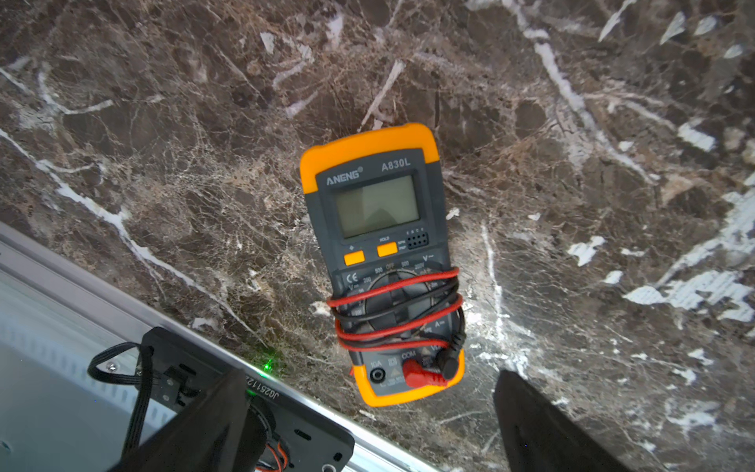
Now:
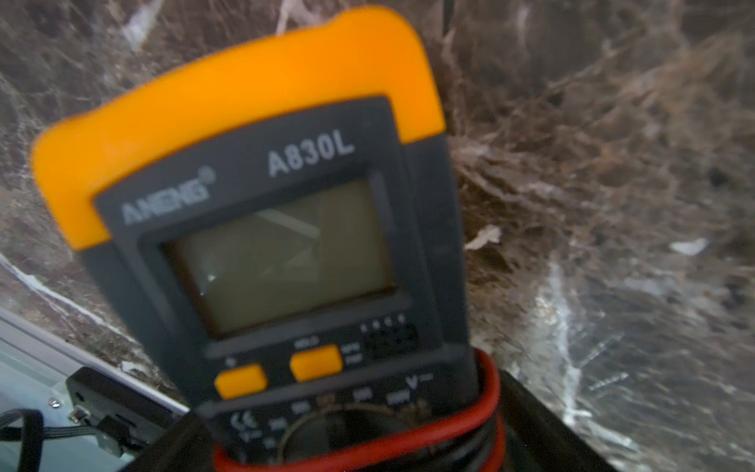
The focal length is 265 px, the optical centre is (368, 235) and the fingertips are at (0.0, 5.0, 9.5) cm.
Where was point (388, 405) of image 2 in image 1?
[415, 269]
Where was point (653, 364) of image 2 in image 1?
[532, 279]
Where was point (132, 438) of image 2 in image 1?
[186, 388]
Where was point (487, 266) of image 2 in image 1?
[454, 228]
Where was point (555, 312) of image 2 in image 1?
[486, 253]
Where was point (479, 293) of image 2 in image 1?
[451, 244]
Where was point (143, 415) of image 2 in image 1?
[205, 361]
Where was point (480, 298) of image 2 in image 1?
[451, 247]
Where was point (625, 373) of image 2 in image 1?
[521, 286]
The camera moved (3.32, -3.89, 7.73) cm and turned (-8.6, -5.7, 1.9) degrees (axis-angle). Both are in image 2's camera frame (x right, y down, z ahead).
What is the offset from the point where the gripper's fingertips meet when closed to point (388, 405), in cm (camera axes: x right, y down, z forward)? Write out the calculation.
In image 1: (415, 269)
Lens distortion: small
Corrected for the turn = (415, 269) rotated by (8.6, 5.7, -1.9) degrees = (443, 227)
Shift in y = 227 - 405 = -178 px
Pixels from centre = 227 - 235 = -8 px
Depth = (focal length * move down - pixels from centre * move ahead) / shift = (265 * (-3.89) - (-8) * 7.73) / (-178) = (-1030.85 - (-61.84)) / (-178) = -969.01 / (-178) = 5.4 cm
Right of the camera: about 0.4 cm
Down from the camera: about 3.3 cm
From the fingertips = (right, down, depth) - fingertips = (0.4, 3.3, 5.4) - (0.0, 5.0, 9.5) = (0.4, -1.7, -4.1) cm
Would closing now pinch that exact spot? no
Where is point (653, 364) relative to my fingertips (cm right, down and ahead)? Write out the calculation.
In image 1: (532, 279)
Lens distortion: small
Corrected for the turn = (532, 279) rotated by (8.6, 5.7, -1.9) degrees = (569, 234)
Shift in y = 234 - 364 = -130 px
Pixels from centre = 234 - 235 = -1 px
Depth = (focal length * move down - pixels from centre * move ahead) / shift = (265 * (-3.89) - (-1) * 7.73) / (-130) = (-1030.85 - (-7.73)) / (-130) = -1023.12 / (-130) = 7.9 cm
Right of the camera: about 8.6 cm
Down from the camera: about 3.6 cm
From the fingertips = (right, down, depth) - fingertips = (8.6, 3.6, 7.9) - (0.0, 5.0, 9.5) = (8.6, -1.4, -1.6) cm
Would closing now pinch that exact spot? no
